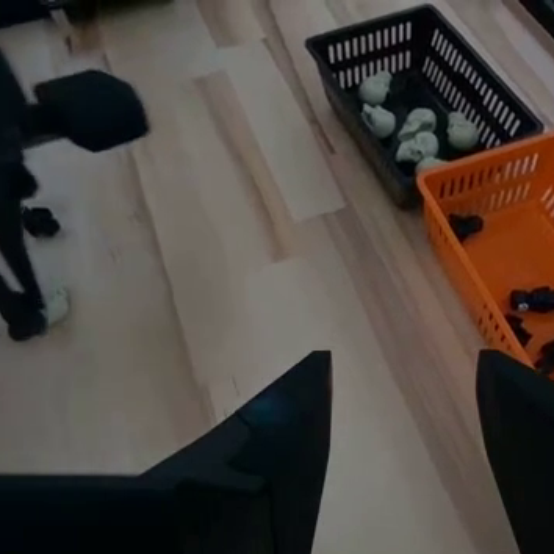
Q: Tell me how to nudge the arm so it's aiming right at the black basket at <406, 44>. Give it in cm.
A: Right by 3.3 centimeters, then up by 9.5 centimeters
